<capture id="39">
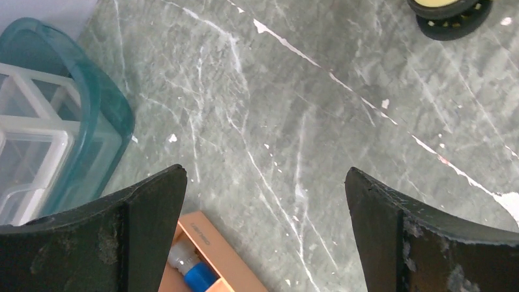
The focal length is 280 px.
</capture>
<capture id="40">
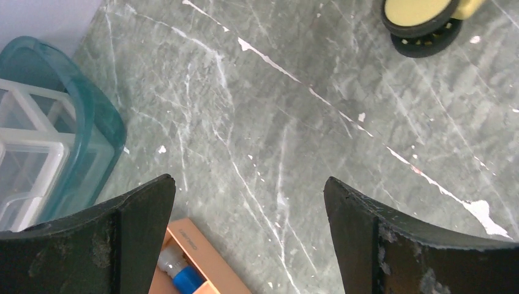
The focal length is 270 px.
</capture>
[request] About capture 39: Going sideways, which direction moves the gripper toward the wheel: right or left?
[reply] Right
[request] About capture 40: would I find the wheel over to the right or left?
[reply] Right
